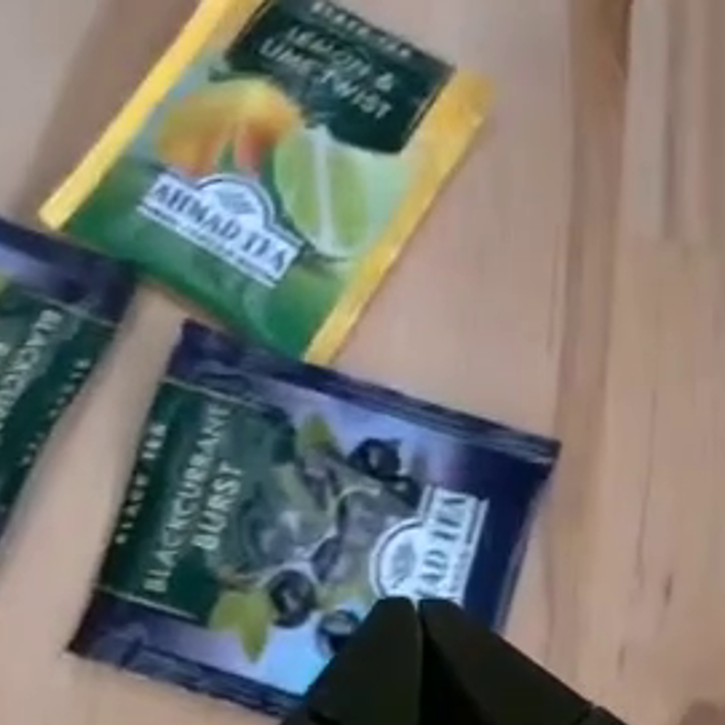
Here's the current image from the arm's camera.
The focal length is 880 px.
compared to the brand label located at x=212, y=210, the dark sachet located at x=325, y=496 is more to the right in this shot.
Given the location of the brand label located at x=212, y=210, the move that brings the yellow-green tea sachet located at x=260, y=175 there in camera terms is 0.9 cm to the left, 0.8 cm down and 0.3 cm back.
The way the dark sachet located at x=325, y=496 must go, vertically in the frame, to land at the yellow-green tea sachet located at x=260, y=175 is up.
